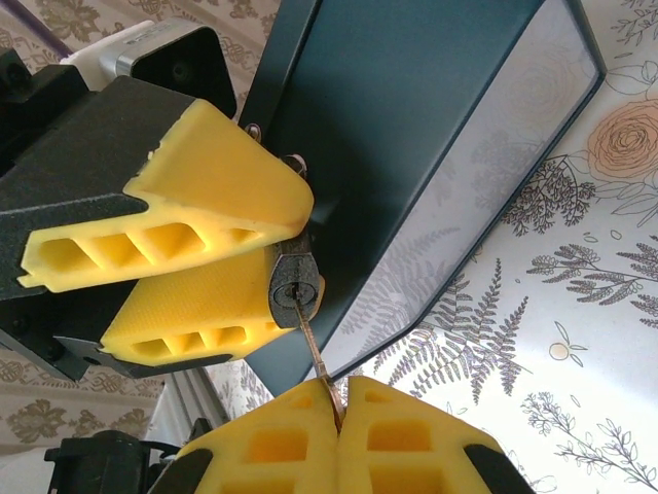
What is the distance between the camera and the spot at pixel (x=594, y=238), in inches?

7.3

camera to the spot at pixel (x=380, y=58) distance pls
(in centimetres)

10.9

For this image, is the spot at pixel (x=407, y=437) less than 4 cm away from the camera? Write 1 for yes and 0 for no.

0

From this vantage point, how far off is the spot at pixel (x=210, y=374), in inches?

20.2

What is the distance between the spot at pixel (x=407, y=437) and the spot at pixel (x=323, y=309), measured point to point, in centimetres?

7.2

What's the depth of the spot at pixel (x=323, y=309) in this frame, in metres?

0.141

